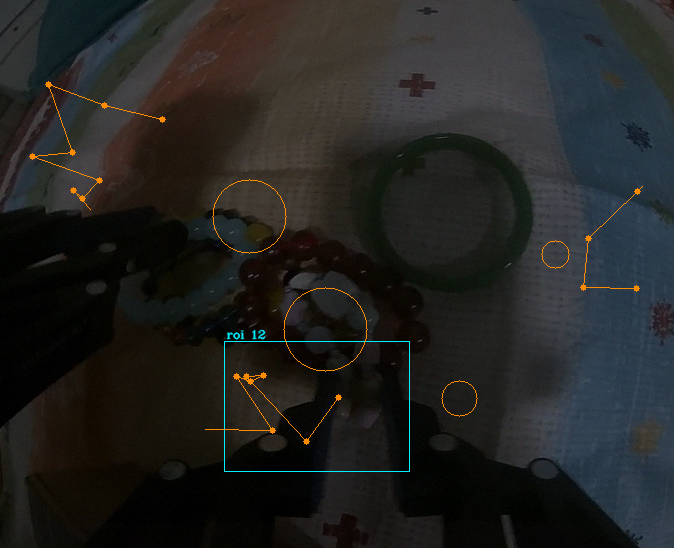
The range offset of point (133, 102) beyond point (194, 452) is 100 mm.
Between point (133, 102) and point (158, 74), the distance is 36 mm.
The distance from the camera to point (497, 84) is 155 mm.
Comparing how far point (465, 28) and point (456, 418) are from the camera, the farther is point (465, 28).
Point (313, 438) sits 79 mm from the camera.
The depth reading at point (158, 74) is 237 mm.
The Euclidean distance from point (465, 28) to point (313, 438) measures 266 mm.
